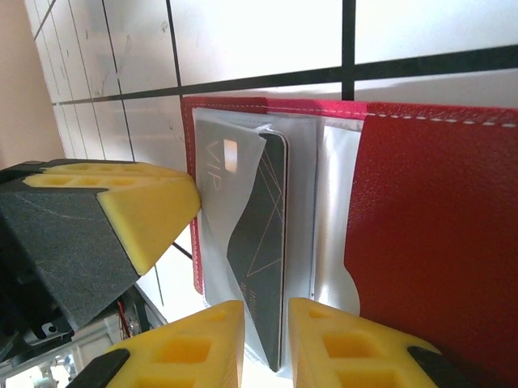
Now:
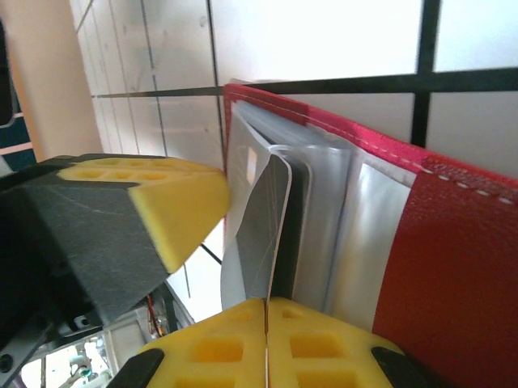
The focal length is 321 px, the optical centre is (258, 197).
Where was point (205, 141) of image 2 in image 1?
[171, 139]
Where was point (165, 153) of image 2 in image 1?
[133, 159]
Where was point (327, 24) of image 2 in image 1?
[272, 27]
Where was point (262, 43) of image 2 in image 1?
[219, 44]
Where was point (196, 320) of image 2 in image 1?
[168, 322]
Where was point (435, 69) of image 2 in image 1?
[355, 62]
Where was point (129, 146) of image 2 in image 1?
[94, 153]
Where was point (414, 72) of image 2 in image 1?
[341, 65]
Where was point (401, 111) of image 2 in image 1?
[334, 97]
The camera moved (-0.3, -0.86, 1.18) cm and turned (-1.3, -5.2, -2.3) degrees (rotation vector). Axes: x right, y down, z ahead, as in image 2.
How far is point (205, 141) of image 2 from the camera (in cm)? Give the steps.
Match in image 1: (171, 139)
Lens distortion: small
Without the rotation = (171, 139) rotated by (1.3, 5.2, 2.3) degrees = (204, 130)
Shift in y = 130 - 141 = -11 px
Pixels from centre = 130 - 197 = -67 px
Depth = (focal length * move down - pixels from centre * move ahead) / shift = (321 * (-0.86) - (-67) * 1.18) / (-11) = (-276.06 - (-79.06)) / (-11) = -197 / (-11) = 17.9 cm
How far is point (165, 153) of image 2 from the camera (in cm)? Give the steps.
Match in image 1: (133, 159)
Lens distortion: small
Without the rotation = (133, 159) rotated by (1.3, 5.2, 2.3) degrees = (167, 149)
Shift in y = 149 - 153 = -4 px, too small to triangulate
Estimated depth ~ 24.3 cm
